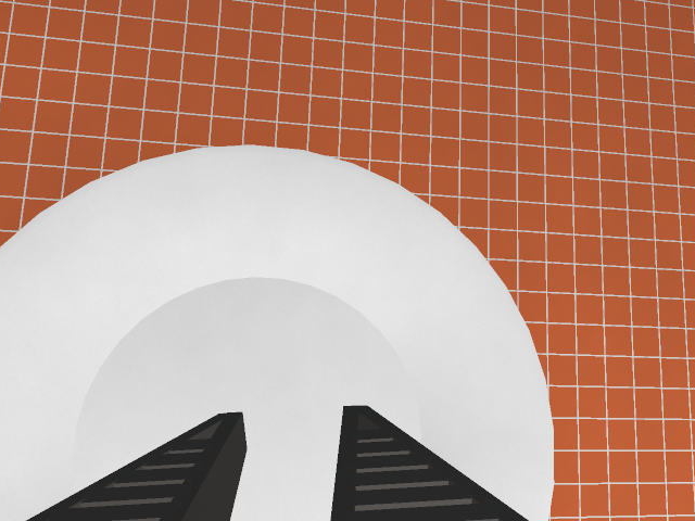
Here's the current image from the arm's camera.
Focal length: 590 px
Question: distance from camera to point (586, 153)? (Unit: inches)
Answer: Approximately 8.7 inches

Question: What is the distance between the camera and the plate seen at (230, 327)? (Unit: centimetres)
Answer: Approximately 19.4 centimetres

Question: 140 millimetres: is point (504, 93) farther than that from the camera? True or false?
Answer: True

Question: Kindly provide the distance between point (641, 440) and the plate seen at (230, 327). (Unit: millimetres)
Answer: Approximately 151 millimetres

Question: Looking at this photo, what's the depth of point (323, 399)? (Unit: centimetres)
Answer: Approximately 19.3 centimetres

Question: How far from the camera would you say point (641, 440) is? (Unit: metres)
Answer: Approximately 0.206 metres

